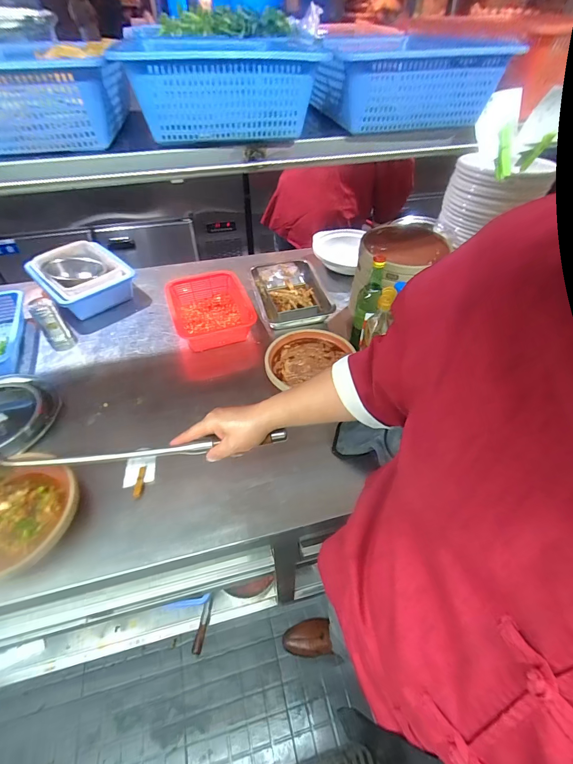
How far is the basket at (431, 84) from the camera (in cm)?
44.4
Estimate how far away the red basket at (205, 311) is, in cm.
101.5
